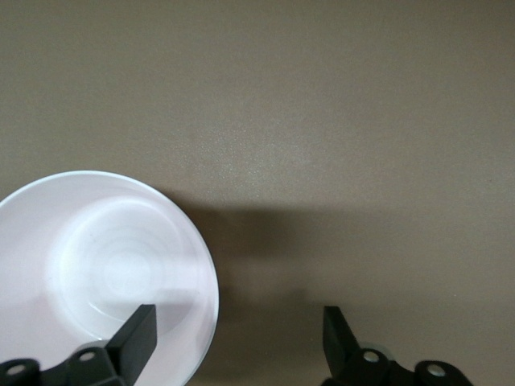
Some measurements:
Question: left shift needed to align gripper with the white bowl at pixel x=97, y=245? Yes or no?
Answer: yes

Question: What's the remaining forward stroke to the white bowl? (Unit: inches)
Answer: 0.9

